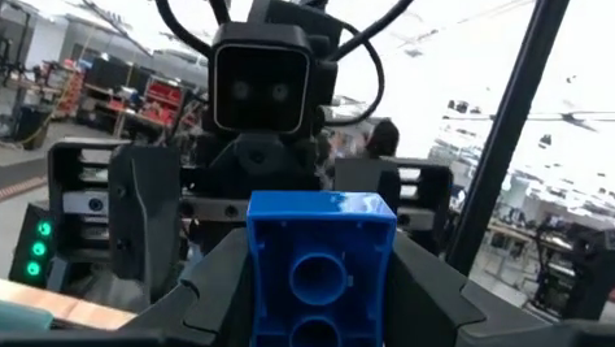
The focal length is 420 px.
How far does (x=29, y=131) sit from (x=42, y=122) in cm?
19.7

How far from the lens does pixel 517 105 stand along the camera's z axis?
0.638 metres

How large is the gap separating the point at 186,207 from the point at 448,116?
201.70 inches

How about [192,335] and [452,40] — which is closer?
[192,335]

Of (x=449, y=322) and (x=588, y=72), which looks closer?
(x=449, y=322)

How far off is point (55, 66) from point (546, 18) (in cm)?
597.8

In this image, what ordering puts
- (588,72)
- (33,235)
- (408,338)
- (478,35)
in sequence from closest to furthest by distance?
1. (408,338)
2. (33,235)
3. (588,72)
4. (478,35)

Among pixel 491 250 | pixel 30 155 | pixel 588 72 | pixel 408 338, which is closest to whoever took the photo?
pixel 408 338

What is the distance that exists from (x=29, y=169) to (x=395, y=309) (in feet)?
17.688

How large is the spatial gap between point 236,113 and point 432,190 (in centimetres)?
10.1

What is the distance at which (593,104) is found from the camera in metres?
4.264

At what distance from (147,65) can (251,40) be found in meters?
5.911

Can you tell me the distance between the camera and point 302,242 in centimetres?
9.0

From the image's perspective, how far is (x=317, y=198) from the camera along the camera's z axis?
95 millimetres

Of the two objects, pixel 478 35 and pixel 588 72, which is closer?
pixel 588 72

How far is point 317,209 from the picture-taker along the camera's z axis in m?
0.088

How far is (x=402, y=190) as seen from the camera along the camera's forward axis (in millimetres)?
206

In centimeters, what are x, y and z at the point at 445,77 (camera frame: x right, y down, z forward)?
(157.6, -110.4, 496.7)

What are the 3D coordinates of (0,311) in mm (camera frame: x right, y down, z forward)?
(-430, 193, 551)

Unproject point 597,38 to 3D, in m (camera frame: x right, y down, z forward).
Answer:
(2.451, -1.145, 3.744)

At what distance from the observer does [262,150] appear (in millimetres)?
198

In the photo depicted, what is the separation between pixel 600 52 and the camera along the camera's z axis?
3852 mm

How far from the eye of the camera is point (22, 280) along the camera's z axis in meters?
2.203
